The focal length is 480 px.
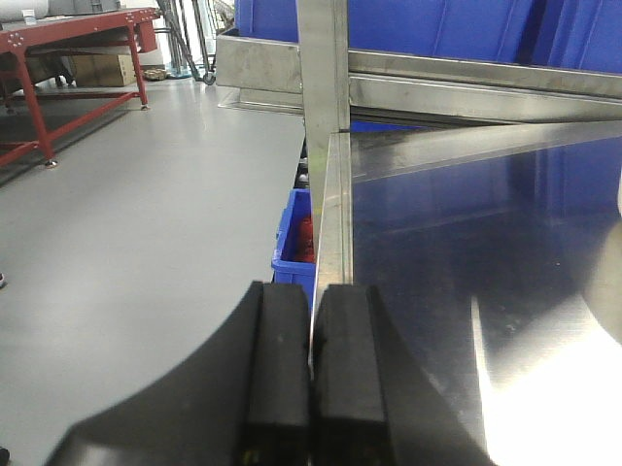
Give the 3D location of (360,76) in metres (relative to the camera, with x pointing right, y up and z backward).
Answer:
(0.075, 0.181, -0.646)

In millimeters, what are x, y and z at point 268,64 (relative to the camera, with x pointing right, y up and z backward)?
(-49, 204, -671)

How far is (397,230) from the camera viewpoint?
421mm

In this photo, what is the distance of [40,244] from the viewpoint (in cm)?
190.3

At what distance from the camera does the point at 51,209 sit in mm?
2204

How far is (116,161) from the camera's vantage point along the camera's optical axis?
274.8 centimetres

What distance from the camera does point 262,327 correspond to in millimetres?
95

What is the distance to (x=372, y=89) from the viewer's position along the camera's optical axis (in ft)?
2.105

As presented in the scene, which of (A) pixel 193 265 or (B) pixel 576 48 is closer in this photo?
(B) pixel 576 48

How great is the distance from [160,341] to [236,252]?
50.9cm

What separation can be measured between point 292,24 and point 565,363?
1.944ft

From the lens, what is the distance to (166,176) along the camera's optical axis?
2.533 m

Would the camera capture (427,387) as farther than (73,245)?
No

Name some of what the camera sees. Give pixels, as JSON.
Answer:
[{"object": "red frame table", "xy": [74, 58]}]

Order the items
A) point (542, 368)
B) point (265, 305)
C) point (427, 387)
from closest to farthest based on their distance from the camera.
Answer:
point (427, 387) → point (265, 305) → point (542, 368)

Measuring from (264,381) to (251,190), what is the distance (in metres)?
2.255

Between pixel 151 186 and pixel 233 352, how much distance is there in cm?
243.8

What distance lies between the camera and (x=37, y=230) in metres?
2.019
